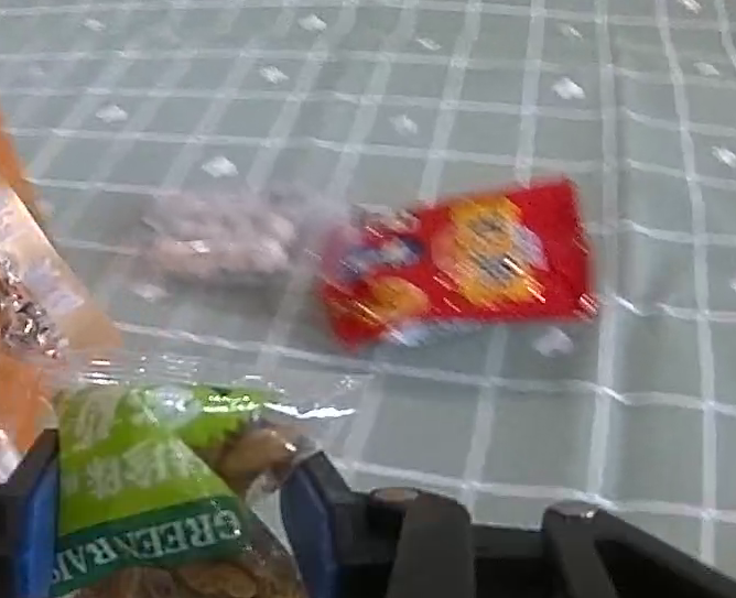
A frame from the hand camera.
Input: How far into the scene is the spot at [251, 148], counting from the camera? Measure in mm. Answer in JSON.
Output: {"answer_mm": 462}
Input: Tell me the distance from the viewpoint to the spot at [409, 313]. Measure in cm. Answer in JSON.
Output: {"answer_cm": 33}
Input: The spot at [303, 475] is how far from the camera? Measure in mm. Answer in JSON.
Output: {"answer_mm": 121}
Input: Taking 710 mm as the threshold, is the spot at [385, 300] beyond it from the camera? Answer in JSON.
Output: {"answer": false}
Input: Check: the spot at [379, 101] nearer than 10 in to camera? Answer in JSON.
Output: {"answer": false}
